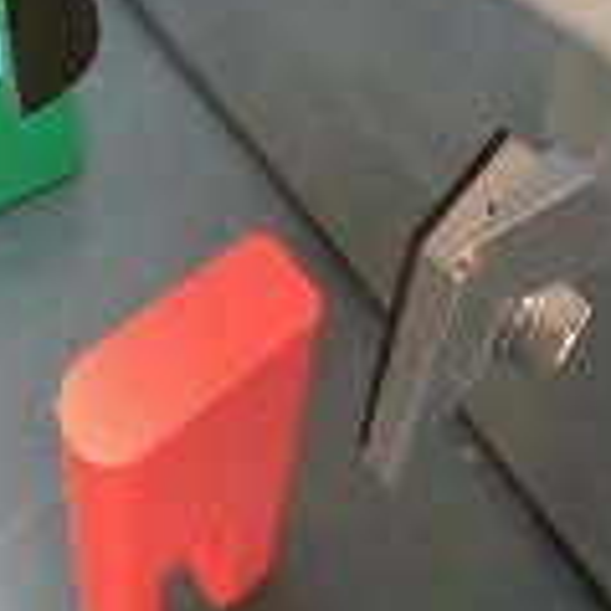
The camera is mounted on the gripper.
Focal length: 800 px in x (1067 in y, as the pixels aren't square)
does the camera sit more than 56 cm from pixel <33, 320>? no
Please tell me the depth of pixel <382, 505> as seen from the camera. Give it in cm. 28.1
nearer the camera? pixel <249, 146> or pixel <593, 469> pixel <593, 469>
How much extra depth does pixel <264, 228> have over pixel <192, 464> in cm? 15.8
